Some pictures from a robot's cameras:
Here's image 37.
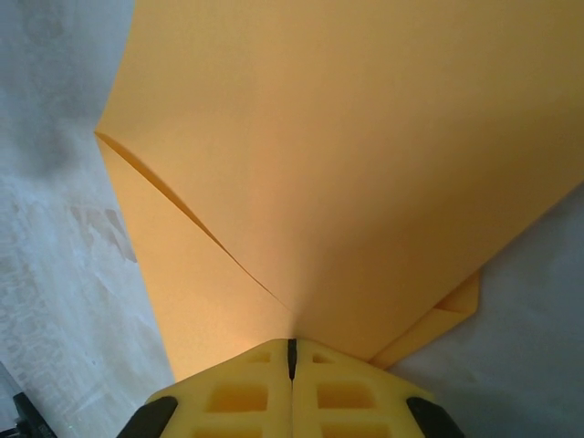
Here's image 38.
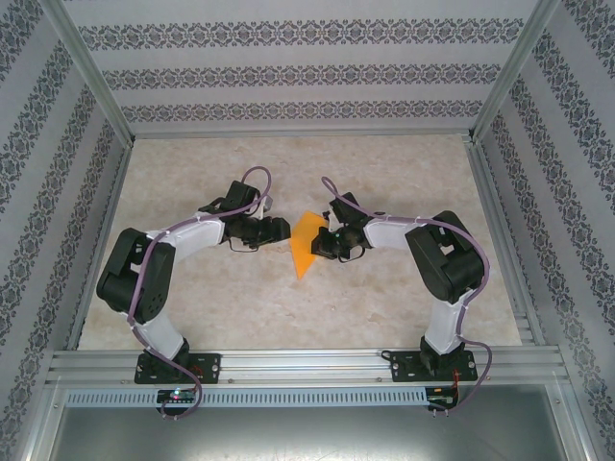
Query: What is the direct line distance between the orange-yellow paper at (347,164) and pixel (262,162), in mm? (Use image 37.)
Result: About 22mm
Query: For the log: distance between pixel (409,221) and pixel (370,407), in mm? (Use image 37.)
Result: About 35mm
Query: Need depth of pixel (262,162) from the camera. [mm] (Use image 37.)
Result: About 82mm
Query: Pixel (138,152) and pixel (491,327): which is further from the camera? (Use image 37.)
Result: Pixel (138,152)
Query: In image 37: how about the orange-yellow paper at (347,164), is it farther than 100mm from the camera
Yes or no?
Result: No
